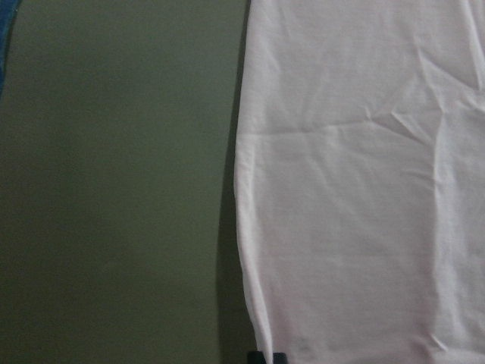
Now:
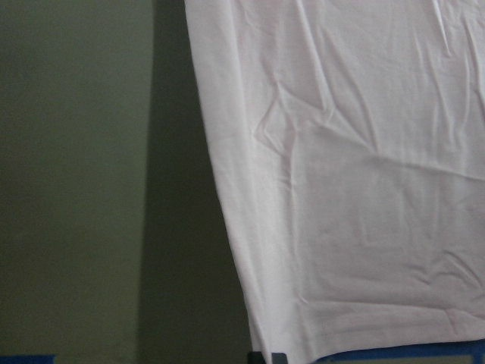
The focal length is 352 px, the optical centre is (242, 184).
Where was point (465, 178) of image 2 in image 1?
out of view
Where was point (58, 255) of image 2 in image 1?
[145, 287]
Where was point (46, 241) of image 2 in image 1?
[132, 268]
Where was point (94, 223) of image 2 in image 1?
[190, 248]
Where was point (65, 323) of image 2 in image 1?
out of view
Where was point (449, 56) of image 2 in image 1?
out of view
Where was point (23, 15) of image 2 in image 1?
out of view
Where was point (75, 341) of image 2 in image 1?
out of view
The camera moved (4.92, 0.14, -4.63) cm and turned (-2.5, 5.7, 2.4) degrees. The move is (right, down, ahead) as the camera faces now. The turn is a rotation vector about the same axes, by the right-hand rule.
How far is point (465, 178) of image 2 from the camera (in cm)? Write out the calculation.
Same point in image 1: out of view, so can't triangulate
Depth by eye ~ 26.3 cm
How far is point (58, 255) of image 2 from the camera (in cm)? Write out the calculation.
Same point in image 1: (145, 287)
Lens distortion: small
Without the rotation = (145, 287) rotated by (2.5, -5.7, -2.4) degrees = (112, 278)
Disparity in x = 112 - 58 = 54 px
Pixels from centre = 112 - 242 = -130 px
Depth = (focal length * move right - pixels from centre * move ahead) / disparity = (352 * 4.92 - (-130) * (-4.63)) / 54 = (1731.84 - 601.9) / 54 = 1129.94 / 54 = 20.9 cm
